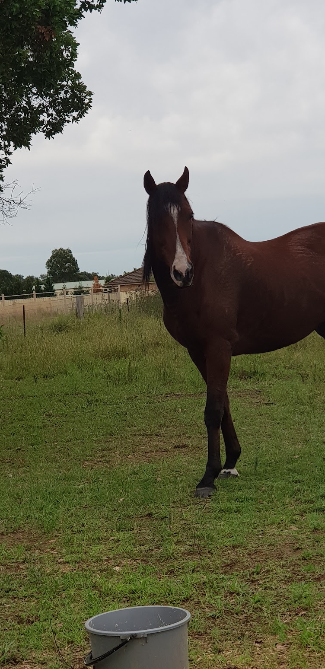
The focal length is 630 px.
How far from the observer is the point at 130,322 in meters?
15.7

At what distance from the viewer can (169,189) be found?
466 centimetres

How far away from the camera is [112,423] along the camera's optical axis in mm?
8257

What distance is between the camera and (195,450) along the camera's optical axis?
21.8 ft

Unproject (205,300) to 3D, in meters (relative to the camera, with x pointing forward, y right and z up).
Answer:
(4.97, 0.34, 0.27)

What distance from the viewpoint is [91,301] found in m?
29.5

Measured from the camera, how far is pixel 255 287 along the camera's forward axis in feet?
17.4

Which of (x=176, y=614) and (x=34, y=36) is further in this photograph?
(x=34, y=36)

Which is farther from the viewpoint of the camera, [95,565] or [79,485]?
[79,485]

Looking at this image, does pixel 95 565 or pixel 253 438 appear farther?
pixel 253 438

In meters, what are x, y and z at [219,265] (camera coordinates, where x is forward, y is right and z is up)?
(5.15, 0.47, 0.57)

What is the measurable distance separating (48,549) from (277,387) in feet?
20.1

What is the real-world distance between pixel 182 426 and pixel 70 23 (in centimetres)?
471

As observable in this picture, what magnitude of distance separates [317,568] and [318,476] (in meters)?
1.78

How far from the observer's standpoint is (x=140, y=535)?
13.2 feet

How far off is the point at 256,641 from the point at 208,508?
1869 mm

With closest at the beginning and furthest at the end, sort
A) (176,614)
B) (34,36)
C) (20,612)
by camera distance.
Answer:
1. (176,614)
2. (20,612)
3. (34,36)

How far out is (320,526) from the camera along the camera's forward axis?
387 centimetres

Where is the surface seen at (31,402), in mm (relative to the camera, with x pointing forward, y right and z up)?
(9728, -2025, -1050)

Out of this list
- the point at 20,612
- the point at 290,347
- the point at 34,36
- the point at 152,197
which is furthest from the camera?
the point at 290,347

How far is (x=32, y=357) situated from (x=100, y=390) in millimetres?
2849

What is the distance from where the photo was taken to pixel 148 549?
3772mm

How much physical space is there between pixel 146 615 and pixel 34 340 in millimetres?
12118
